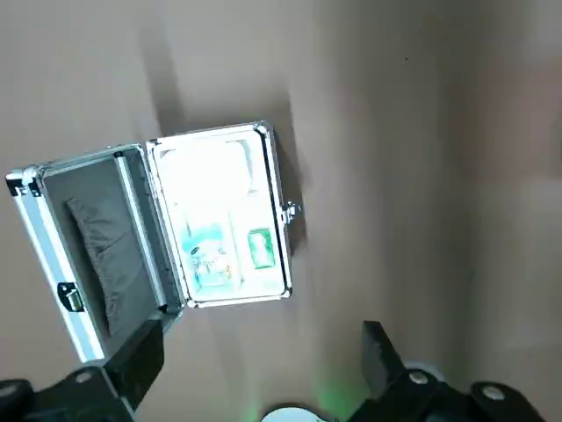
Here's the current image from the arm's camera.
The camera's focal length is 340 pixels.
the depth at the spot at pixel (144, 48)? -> 20.5 in
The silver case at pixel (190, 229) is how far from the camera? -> 20.0 in
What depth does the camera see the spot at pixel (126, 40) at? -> 20.3 in
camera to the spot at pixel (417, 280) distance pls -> 24.8 in
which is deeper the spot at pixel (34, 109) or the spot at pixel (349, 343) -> the spot at pixel (349, 343)
